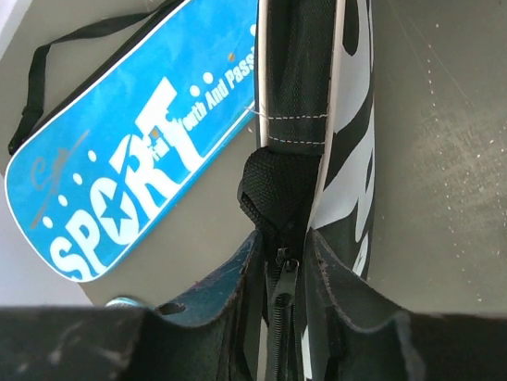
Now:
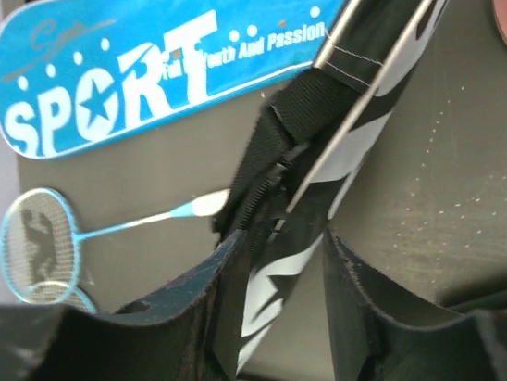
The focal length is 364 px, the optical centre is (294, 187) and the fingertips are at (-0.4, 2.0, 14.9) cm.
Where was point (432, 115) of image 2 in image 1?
[420, 67]
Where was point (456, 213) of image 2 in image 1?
[494, 150]
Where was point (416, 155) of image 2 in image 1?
[425, 113]
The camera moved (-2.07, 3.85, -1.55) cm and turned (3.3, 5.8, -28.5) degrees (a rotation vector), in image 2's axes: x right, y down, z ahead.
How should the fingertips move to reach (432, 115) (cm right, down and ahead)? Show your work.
Match in image 1: (420, 67)
Lens distortion: small
Corrected for the turn = (420, 67) rotated by (-3.3, -5.8, 28.5) degrees = (415, 155)
Disparity in y = 155 - 115 = 40 px
Pixels from centre = 155 - 187 = -32 px
Depth = (focal length × move down - pixels from centre × move ahead) / disparity = (364 × 3.85 - (-32) × (-1.55)) / 40 = (1401.4 - 49.6) / 40 = 1351.8 / 40 = 33.8 cm
Right of the camera = (x - centre x) × depth / focal length = (432 - 294) × 33.8 / 364 = 12.8 cm
Down from the camera = (y - centre y) × depth / focal length = (115 - 187) × 33.8 / 364 = -6.7 cm
Offset = (right, down, depth) - fingertips = (12.8, -6.7, 33.8) - (-0.4, 2.0, 14.9) = (13.2, -8.7, 18.9) cm
Would the fingertips close on that exact spot? no
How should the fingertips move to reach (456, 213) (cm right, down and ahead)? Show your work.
Match in image 1: (494, 150)
Lens distortion: small
Corrected for the turn = (494, 150) rotated by (-3.3, -5.8, 28.5) degrees = (439, 258)
Disparity in y = 258 - 213 = 45 px
Pixels from centre = 258 - 187 = 71 px
Depth = (focal length × move down - pixels from centre × move ahead) / disparity = (364 × 3.85 - 71 × (-1.55)) / 45 = (1401.4 - (-110.05)) / 45 = 1511.45 / 45 = 33.6 cm
Right of the camera = (x - centre x) × depth / focal length = (456 - 294) × 33.6 / 364 = 15.0 cm
Down from the camera = (y - centre y) × depth / focal length = (213 - 187) × 33.6 / 364 = 2.4 cm
Offset = (right, down, depth) - fingertips = (15.0, 2.4, 33.6) - (-0.4, 2.0, 14.9) = (15.4, 0.4, 18.7) cm
Would the fingertips close on that exact spot? no
